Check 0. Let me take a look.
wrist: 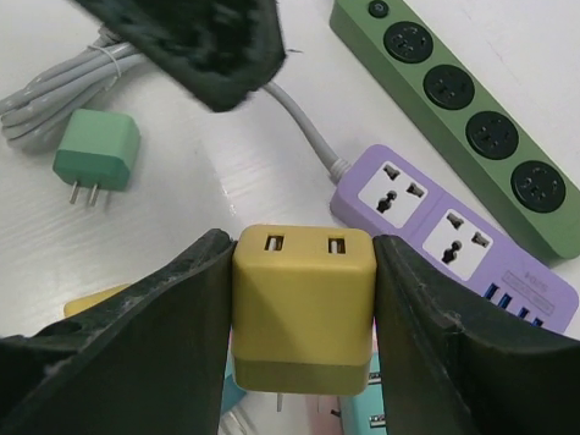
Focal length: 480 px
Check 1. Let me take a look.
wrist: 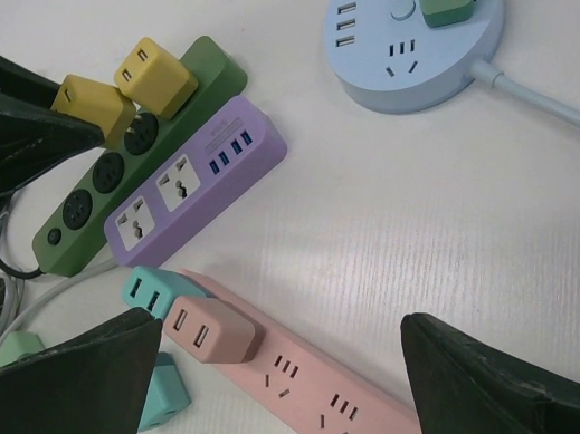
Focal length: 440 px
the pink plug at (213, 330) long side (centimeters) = 5.8
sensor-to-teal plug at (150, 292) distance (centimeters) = 26.1
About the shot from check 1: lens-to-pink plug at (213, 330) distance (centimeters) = 23.5
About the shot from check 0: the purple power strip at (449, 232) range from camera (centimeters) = 29.1
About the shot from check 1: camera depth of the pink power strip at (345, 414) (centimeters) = 23.9
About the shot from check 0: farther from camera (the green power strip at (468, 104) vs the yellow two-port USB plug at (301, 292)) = green power strip
